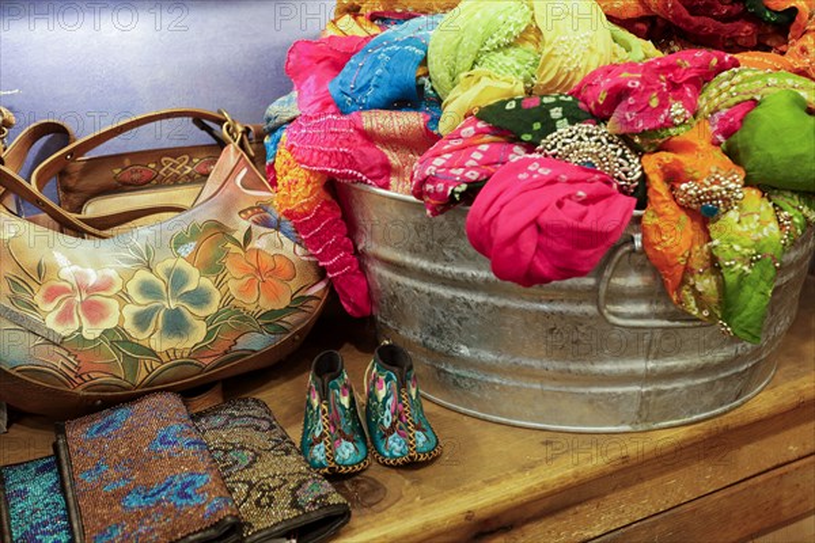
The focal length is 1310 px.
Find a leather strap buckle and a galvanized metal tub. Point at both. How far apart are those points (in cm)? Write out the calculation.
Leather strap buckle: at (237, 133), depth ≈ 157.5 cm
Galvanized metal tub: at (553, 330), depth ≈ 137.8 cm
Offset across the image ≈ 42.3 cm
Depth offset = 157.5 - 137.8 = 19.7 cm
Distance = √(offset across the image² + depth offset²) = √(42.3² + 19.7²) = 46.7 cm
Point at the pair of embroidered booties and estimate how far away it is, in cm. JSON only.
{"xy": [381, 418], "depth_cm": 137.5}
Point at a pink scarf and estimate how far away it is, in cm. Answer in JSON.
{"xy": [546, 220], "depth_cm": 118.9}
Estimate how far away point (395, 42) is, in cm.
141.6
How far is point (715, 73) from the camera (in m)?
1.34
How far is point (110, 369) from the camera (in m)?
1.40
